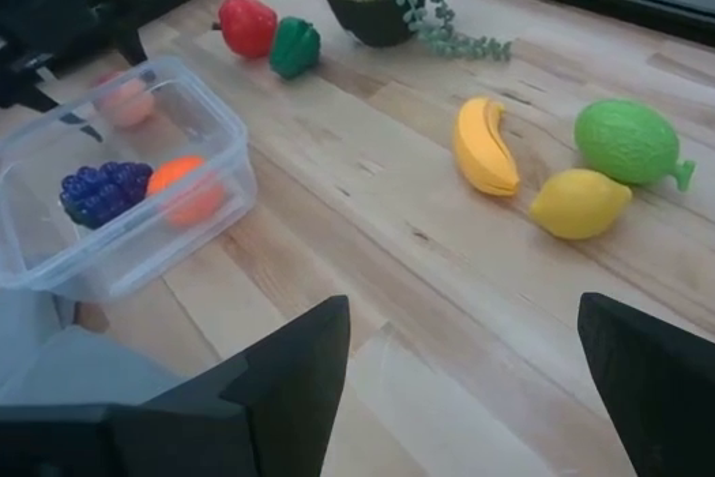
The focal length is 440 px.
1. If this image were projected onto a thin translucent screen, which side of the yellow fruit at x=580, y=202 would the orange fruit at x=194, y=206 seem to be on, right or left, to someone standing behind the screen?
right
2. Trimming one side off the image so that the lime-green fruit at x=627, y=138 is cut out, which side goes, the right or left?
right
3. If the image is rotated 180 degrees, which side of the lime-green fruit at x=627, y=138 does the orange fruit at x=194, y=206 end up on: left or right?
right
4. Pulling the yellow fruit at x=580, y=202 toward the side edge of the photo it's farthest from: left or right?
left
